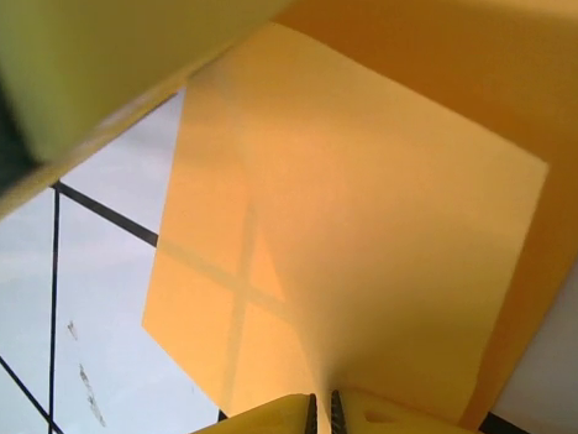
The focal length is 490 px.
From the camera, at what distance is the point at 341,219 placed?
0.095 m

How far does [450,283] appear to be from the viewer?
0.080m

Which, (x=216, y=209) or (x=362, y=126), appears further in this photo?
(x=216, y=209)

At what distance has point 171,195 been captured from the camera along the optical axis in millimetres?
132

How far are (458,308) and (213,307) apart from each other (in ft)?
0.215

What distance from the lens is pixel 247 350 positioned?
0.380ft

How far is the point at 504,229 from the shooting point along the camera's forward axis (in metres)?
0.073

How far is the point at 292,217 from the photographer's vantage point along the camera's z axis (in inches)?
4.06

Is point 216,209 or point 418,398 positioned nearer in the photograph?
point 418,398

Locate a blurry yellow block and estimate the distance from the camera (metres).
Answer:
[130, 22], 0.034 metres

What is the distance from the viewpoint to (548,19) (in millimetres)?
67

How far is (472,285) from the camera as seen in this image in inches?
3.04

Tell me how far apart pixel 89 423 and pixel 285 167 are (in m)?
0.136

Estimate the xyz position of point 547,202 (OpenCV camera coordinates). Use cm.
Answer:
(3.7, -0.2, 6.9)

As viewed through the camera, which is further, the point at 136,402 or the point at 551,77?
the point at 136,402

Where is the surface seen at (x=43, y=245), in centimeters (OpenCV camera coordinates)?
(-9.5, 1.1, 19.3)

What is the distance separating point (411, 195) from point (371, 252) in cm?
1.4

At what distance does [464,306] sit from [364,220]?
24mm
